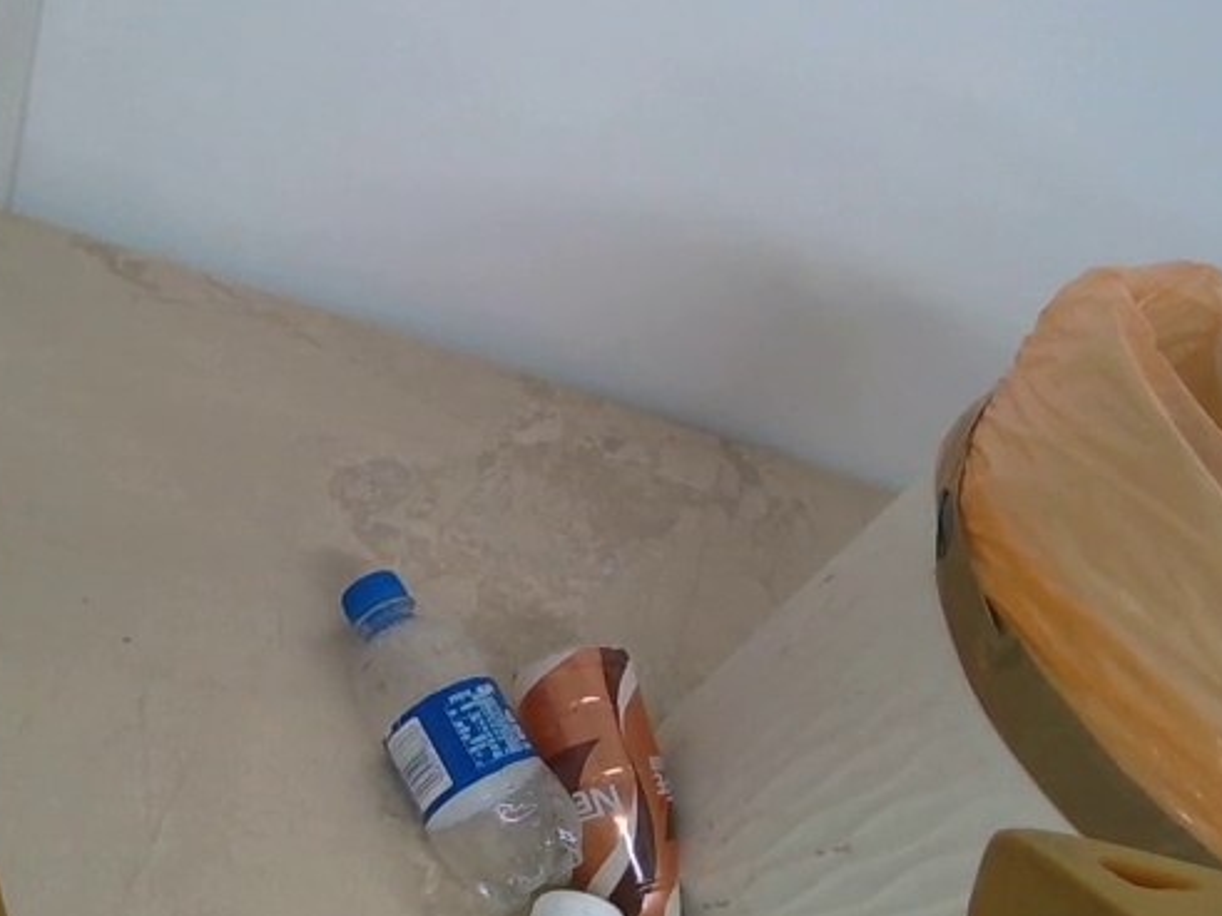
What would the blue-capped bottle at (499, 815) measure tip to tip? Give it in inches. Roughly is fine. Approximately 6 in
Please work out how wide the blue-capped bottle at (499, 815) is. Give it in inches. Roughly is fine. Approximately 2 in
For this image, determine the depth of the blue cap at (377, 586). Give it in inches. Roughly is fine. Approximately 18 in
